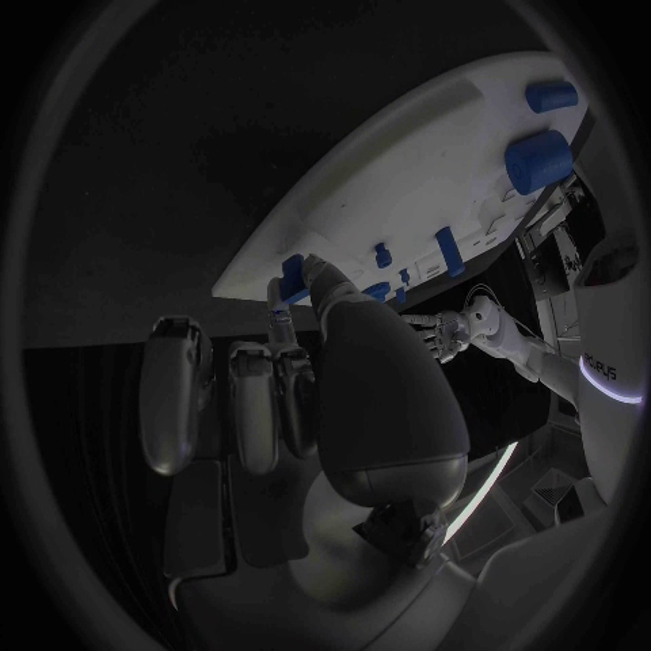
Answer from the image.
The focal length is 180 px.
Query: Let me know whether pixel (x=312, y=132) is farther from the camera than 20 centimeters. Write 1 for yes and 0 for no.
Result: 0
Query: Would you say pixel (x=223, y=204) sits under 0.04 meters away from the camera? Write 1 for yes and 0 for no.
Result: 0
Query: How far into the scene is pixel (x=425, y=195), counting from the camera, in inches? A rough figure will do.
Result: Depth: 4 inches.
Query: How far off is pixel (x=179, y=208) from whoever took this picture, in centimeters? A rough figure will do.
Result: Close to 8 centimeters.
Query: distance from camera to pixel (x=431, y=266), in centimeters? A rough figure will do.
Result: That's 27 centimeters.
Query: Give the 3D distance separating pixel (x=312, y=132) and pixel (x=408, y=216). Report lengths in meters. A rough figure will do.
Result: roughly 0.09 meters
